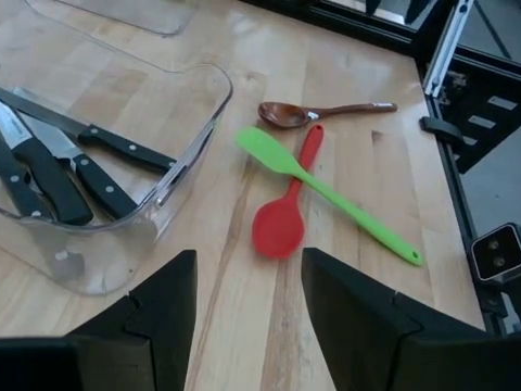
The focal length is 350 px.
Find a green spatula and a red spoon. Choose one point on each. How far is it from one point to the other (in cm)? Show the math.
Green spatula: pixel (256, 141), depth ≈ 33.1 cm
Red spoon: pixel (278, 223), depth ≈ 28.6 cm
Offset across the image ≈ 7.4 cm
Depth offset = 33.1 - 28.6 = 4.5 cm
Distance = √(offset across the image² + depth offset²) = √(7.4² + 4.5²) = 8.7 cm
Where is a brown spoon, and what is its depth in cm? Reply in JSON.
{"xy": [288, 115], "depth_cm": 38.6}
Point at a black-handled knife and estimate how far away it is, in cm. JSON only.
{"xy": [12, 173], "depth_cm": 26.7}
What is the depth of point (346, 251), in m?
0.30
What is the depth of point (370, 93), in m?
0.47
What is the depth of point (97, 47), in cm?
41.7
